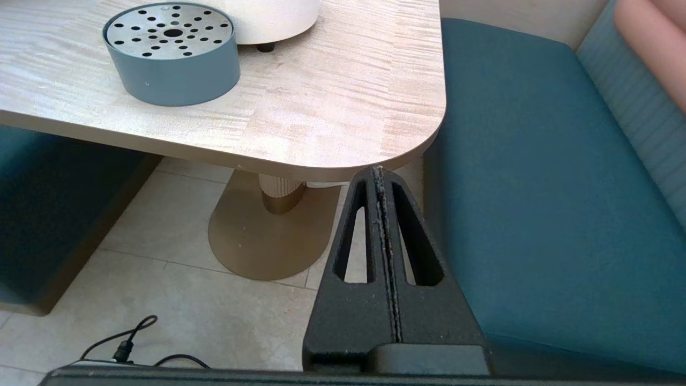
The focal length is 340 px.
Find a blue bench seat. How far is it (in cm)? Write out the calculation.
Location: (536, 187)
Opposite edges: (431, 180), (668, 208)
Size in pixels = √((668 - 431)² + (208 - 180)²) = 239 px
True size ≈ 55.5 cm
Distance from the camera = focal length × true size / size in pixels = 340 × 55.5 / 239 = 79.0 cm
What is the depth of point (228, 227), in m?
1.09
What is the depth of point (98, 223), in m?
0.96
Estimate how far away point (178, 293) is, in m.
0.94
